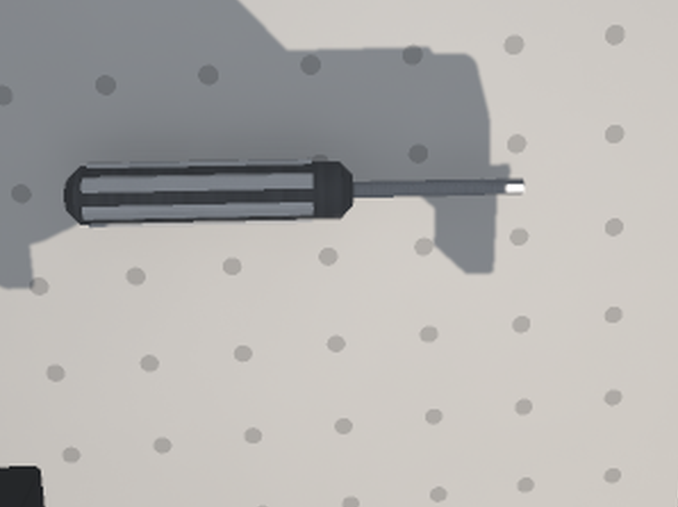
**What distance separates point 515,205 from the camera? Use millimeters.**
Around 197 mm

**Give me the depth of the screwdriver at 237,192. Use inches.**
Around 6.9 in

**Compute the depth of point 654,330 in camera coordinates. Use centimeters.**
Around 21.5 cm

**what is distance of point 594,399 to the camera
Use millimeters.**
Around 221 mm

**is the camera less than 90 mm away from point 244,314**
No

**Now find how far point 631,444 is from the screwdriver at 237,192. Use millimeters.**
Around 138 mm

